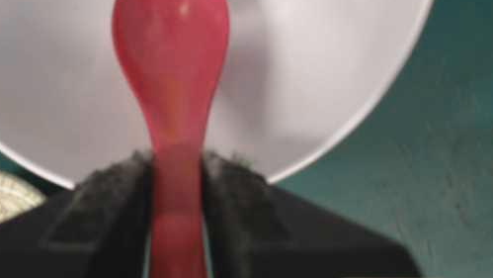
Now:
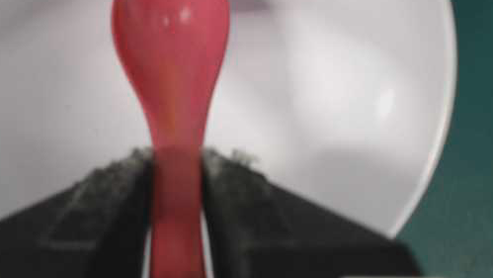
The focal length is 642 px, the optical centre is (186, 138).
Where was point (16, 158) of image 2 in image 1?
out of view
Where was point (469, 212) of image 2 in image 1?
[456, 86]
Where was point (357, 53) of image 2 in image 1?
out of view
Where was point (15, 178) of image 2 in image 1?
out of view
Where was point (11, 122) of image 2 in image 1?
out of view
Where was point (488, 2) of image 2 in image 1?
out of view
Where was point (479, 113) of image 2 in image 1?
out of view
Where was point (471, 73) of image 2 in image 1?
out of view
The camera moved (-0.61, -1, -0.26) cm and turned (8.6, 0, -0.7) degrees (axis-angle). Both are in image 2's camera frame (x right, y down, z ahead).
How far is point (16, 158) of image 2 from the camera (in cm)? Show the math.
Same point in image 1: out of view, so can't triangulate
Estimated depth ≈ 20.8 cm
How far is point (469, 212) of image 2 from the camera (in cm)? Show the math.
Same point in image 1: (456, 86)
Lens distortion: small
Corrected for the turn = (456, 86) rotated by (-8.6, 0, 0.7) degrees = (456, 186)
Parallax in y = 186 - 212 = -26 px
Pixels from centre = 186 - 138 = 48 px
Depth = (focal length · move down - pixels from centre · move ahead) / parallax = (642 · (-1) - 48 · (-0.26)) / (-26) = (-642 - (-12.48)) / (-26) = -629.52 / (-26) = 24.2 cm
